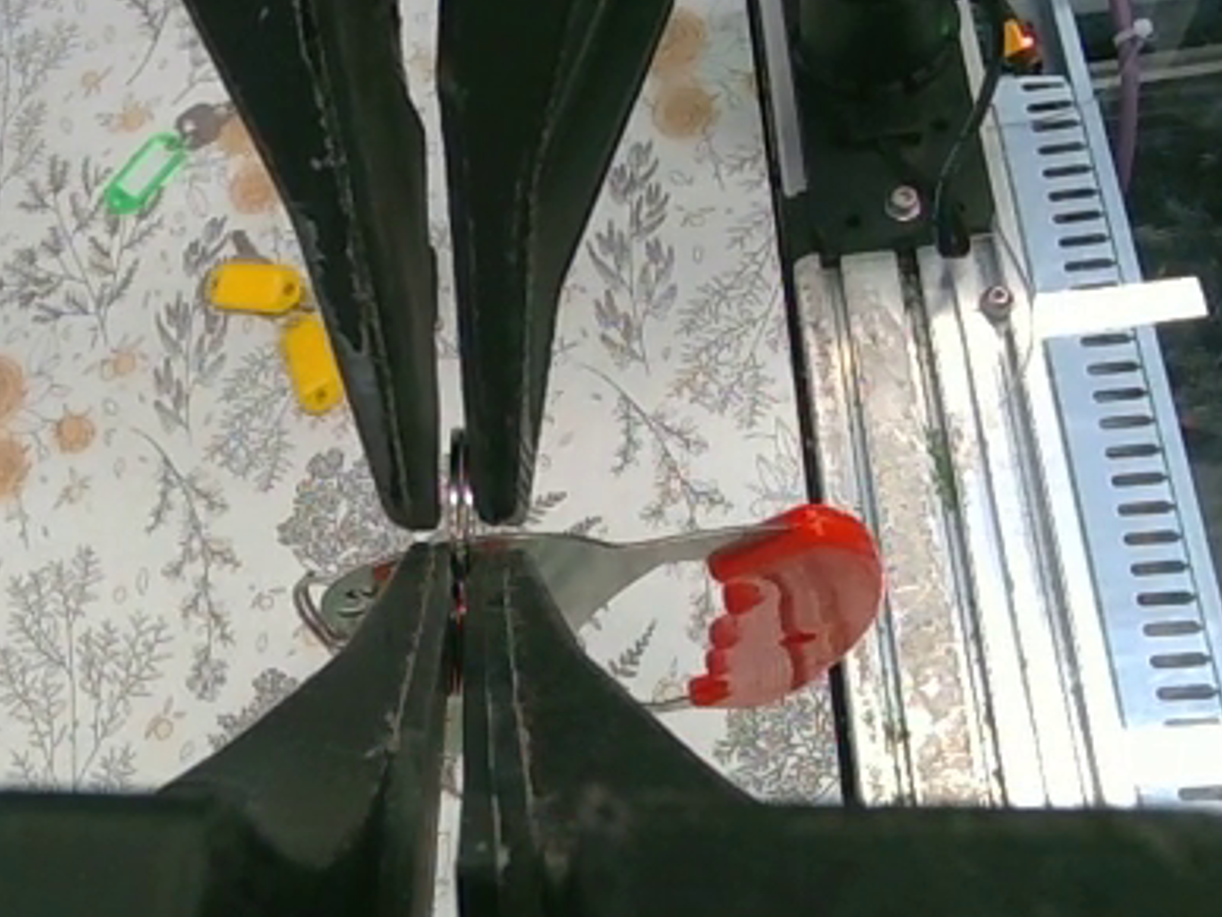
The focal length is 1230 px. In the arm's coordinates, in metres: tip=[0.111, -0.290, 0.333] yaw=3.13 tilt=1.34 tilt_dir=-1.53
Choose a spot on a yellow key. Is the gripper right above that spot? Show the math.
Yellow key: at (310, 389)
Where the gripper would land: (668, 865)
Error right in the image ~ -0.140 m
Error up in the image ~ 0.196 m
Image right, in the arm's axes = (cos(yaw), sin(yaw)) = (cos(3.13), sin(3.13)) = (-1.000, 0.012)
Image up, in the arm's axes = (-sin(yaw), cos(yaw)) = (-0.012, -1.000)
Move = error right * image right + error up * image up = -0.140 * (-1.000, 0.012) + 0.196 * (-0.012, -1.000) = (0.138, -0.198) m
New position = tip + move = (0.111, -0.290) + (0.138, -0.198) = (0.249, -0.488) m
Length of the move = sqrt(0.138**2 + (-0.198)**2) = 0.241 m
Lined up (within 0.02 m)? 0.241 >= 0.02, so no
